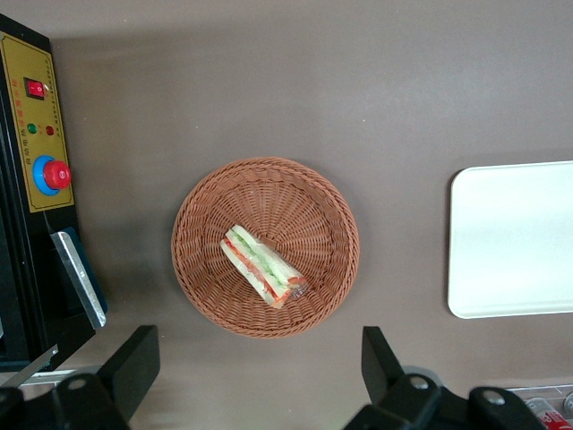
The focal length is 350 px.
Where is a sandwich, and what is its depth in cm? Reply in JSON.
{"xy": [261, 265], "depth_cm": 50.8}
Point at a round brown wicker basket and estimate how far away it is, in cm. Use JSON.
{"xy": [269, 179], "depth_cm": 55.6}
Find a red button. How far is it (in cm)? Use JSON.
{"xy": [58, 175], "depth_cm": 49.6}
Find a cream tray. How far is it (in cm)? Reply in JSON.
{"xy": [515, 243], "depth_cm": 58.7}
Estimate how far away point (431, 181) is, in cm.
57.1
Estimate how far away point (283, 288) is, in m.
0.484
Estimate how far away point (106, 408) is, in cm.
8.9
